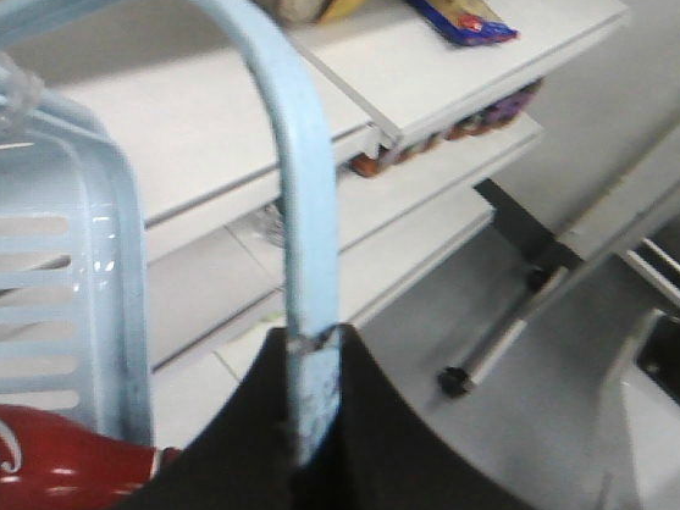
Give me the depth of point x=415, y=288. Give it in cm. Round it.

157 cm

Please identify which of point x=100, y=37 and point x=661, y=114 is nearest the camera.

Point x=100, y=37

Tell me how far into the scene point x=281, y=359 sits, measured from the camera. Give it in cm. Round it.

10 cm

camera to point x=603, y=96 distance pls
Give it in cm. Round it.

147 cm

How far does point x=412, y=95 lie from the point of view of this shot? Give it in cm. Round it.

68 cm

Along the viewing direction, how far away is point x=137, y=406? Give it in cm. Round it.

27 cm

